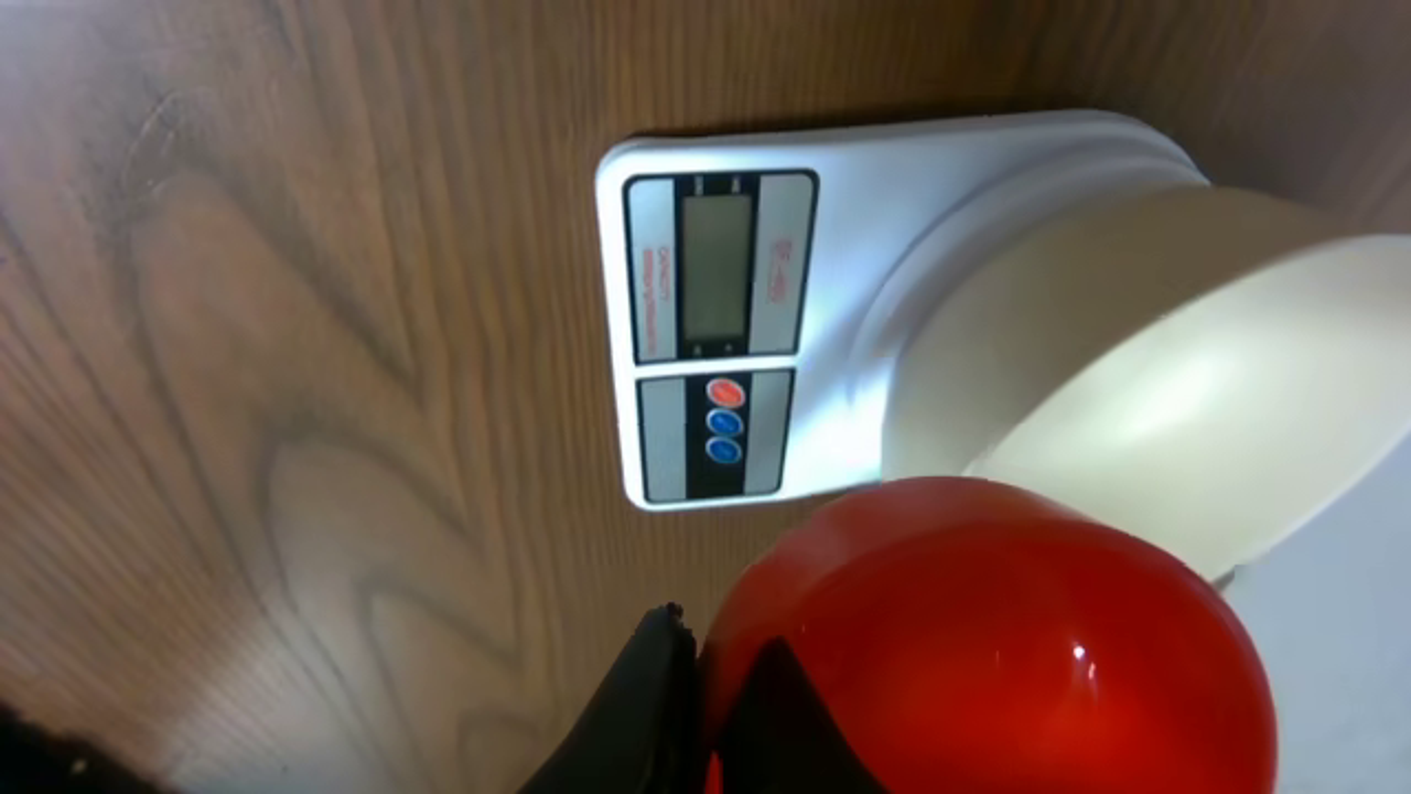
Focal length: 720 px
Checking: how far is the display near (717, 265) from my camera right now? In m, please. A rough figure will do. 0.22 m
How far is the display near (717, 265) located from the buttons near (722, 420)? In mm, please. 67 mm
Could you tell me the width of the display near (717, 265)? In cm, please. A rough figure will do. 2 cm
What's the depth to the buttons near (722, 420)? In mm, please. 263 mm
